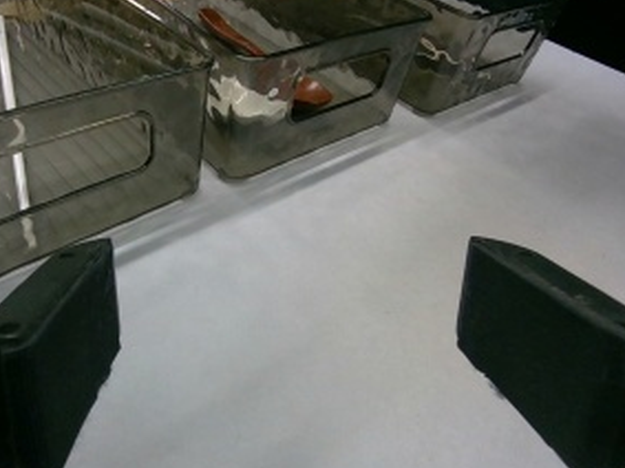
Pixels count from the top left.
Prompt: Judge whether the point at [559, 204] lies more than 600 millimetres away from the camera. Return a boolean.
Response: false

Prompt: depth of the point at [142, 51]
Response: 254 millimetres

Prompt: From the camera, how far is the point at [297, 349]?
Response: 205 millimetres

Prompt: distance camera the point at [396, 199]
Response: 296 millimetres

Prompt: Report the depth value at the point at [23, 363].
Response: 57 millimetres

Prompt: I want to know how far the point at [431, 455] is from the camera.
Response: 187 millimetres

